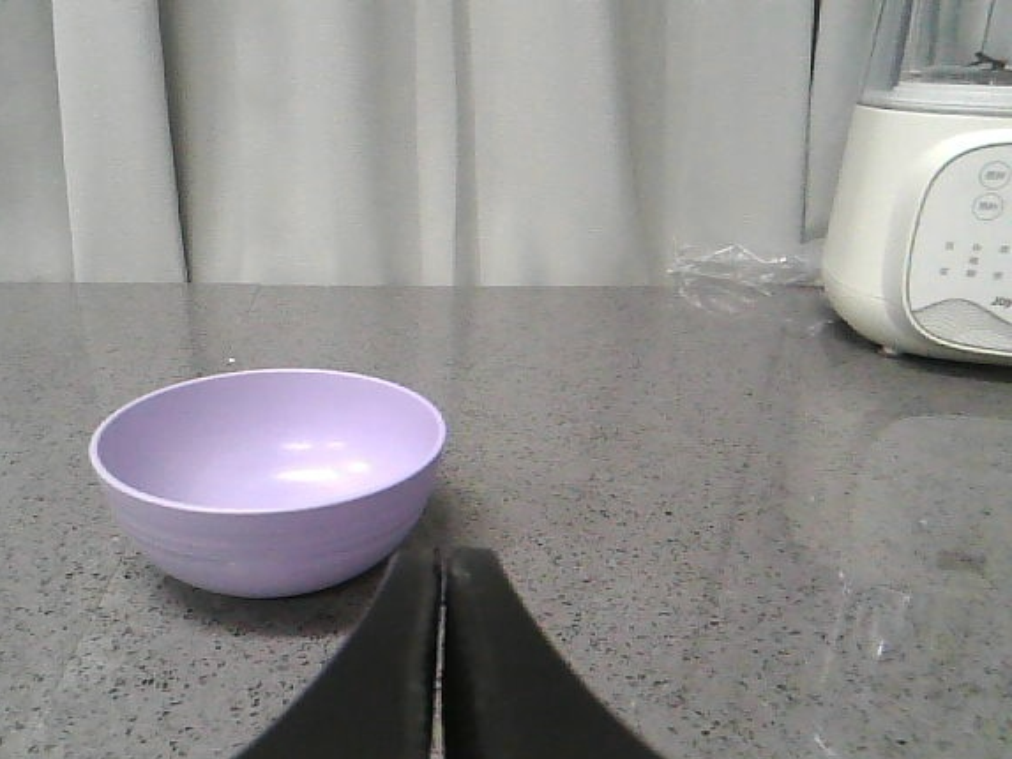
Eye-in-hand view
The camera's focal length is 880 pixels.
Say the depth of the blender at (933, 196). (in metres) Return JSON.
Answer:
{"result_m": 0.550}
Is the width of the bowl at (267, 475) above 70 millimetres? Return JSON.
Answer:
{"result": true}
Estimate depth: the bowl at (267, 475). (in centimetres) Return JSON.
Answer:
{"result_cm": 39.0}
